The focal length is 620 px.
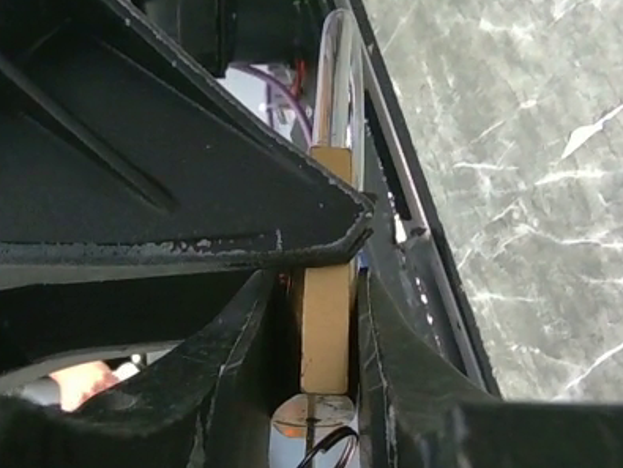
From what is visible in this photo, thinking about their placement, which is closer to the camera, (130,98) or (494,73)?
(130,98)

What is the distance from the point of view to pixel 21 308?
6.85 inches

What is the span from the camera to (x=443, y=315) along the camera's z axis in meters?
0.37

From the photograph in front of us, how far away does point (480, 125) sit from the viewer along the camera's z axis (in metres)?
0.32

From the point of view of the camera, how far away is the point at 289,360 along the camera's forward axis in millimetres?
130

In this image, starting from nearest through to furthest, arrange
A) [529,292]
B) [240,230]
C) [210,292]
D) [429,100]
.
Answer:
[240,230]
[210,292]
[529,292]
[429,100]

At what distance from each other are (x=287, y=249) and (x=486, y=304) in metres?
0.24

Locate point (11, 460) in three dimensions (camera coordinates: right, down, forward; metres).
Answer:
(-0.020, 0.015, 0.042)

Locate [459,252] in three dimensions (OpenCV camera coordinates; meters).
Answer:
(0.083, 0.010, 0.344)

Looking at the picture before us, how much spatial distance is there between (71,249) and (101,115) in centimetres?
2.7

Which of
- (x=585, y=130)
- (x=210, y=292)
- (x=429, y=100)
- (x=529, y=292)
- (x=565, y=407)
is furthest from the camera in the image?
(x=429, y=100)

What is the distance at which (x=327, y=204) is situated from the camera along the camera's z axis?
11.7 cm

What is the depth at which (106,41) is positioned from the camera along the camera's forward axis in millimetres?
122

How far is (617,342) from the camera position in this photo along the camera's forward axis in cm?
24.6

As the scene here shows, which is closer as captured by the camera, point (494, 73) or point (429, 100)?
point (494, 73)

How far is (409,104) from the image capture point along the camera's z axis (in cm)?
37.9

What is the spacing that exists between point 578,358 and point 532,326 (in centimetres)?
3.0

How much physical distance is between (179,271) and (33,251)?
0.02 m

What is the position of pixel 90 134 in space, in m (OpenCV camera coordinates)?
(-0.040, -0.018, 0.114)

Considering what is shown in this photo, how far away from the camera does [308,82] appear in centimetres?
50.0

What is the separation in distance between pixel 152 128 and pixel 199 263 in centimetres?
2.8

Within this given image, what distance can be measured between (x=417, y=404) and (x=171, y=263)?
5.4cm

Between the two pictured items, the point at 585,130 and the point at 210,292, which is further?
the point at 585,130
